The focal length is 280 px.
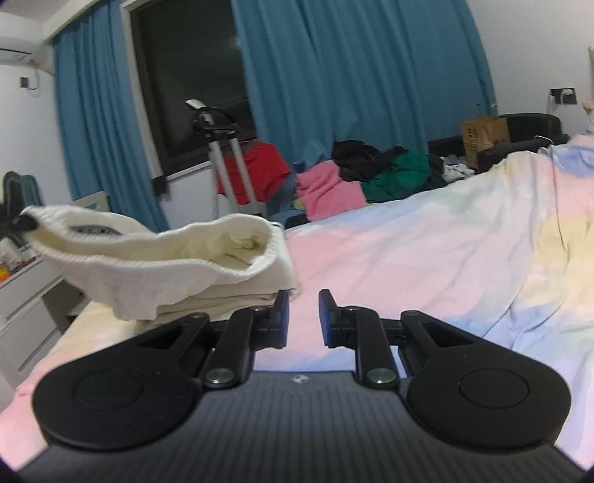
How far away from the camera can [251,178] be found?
144.5 centimetres

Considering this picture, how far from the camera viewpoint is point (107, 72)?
1394mm

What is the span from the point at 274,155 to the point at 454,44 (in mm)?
1589

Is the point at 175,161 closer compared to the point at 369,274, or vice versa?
the point at 369,274

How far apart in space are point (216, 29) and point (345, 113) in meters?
1.162

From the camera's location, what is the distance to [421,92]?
1592 mm

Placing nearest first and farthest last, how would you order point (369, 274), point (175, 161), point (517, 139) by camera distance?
1. point (369, 274)
2. point (517, 139)
3. point (175, 161)

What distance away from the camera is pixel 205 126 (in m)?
1.072

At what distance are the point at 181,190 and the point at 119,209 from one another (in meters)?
0.526

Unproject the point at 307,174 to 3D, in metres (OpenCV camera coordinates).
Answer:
(0.027, -0.352, 1.552)

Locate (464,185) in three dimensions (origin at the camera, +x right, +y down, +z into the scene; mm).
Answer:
(426, -133, 635)

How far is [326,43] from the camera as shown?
1.506m

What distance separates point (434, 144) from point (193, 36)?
6.311 ft

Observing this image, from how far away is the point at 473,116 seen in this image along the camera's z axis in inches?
63.92

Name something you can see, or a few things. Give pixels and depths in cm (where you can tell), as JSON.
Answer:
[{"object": "metal stand", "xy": [223, 164]}, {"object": "cardboard box", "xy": [485, 138], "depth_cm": 134.8}, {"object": "cream-white knit garment", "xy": [178, 260]}]

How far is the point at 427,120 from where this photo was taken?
1659 mm

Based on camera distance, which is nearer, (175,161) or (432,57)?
(432,57)

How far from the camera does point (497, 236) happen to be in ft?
1.367
